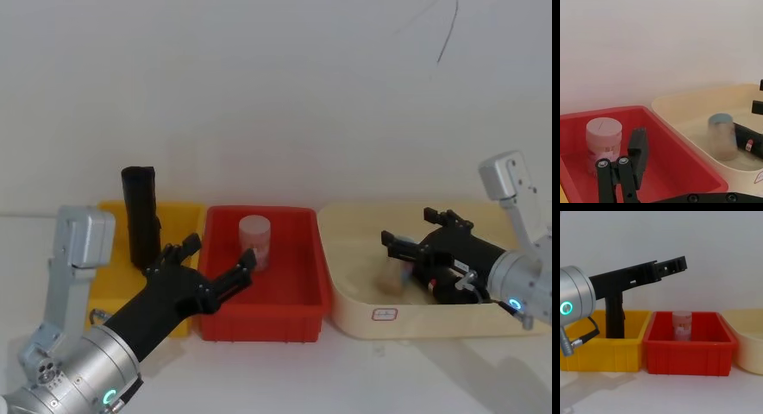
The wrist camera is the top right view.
**Question:** Okay, the point at [672, 22] versus the point at [578, 197]: which one's closer to the camera?
A: the point at [578, 197]
B: the point at [672, 22]
**Answer:** A

**Question:** Taking 0.27 m as the threshold, is the point at [601, 71] beyond it from the camera?
A: Yes
B: No
**Answer:** A

**Question:** Is the point at [623, 98] nearer the camera than the point at [569, 150], or is it the reverse?
A: the point at [569, 150]
B: the point at [623, 98]
**Answer:** A

**Question:** Please report the distance between the lens and the point at [593, 62].
A: 0.798 m
B: 0.177 m
C: 0.483 m
D: 0.292 m
**Answer:** C

**Question:** Let me know the depth of the point at [586, 55].
A: 0.470 m
B: 0.917 m
C: 0.123 m
D: 0.241 m
**Answer:** A

**Question:** From the point at [623, 98], how far is the point at [569, 150]?
A: 0.067 m
B: 0.140 m
**Answer:** B

